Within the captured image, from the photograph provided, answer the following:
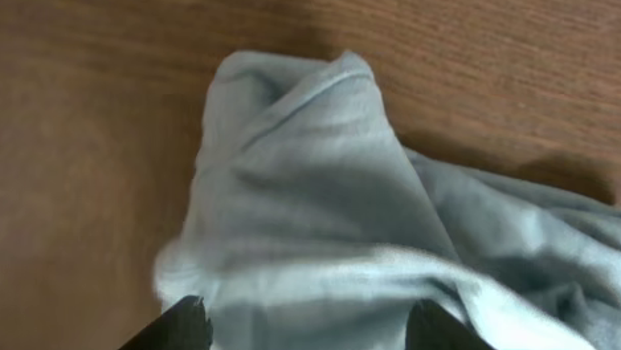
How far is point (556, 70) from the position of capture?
0.618 feet

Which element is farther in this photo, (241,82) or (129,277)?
(129,277)

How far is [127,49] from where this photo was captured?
173 mm

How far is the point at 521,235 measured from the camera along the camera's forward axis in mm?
174

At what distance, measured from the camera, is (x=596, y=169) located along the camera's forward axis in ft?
0.64

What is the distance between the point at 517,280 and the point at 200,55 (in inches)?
6.26

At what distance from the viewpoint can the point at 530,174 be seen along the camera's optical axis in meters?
0.19

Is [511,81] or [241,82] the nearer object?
[241,82]

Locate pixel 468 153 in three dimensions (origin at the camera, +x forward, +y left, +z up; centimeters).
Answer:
(19.0, -7.0, 1.0)

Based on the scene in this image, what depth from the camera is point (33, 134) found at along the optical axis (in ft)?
0.57

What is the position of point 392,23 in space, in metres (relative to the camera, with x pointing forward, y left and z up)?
(0.180, -0.035, 0.064)

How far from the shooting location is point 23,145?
175 millimetres

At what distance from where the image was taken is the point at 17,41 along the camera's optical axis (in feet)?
0.56

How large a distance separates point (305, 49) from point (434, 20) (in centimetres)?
5.7

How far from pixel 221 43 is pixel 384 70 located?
0.07 meters

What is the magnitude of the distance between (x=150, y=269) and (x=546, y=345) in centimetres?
15.4

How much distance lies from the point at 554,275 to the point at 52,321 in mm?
213

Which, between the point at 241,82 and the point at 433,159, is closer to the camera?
the point at 241,82

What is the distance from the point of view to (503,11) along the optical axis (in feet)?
0.60

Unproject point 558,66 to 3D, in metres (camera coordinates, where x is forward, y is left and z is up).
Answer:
(0.188, -0.109, 0.048)

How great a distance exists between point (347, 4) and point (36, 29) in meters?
0.13
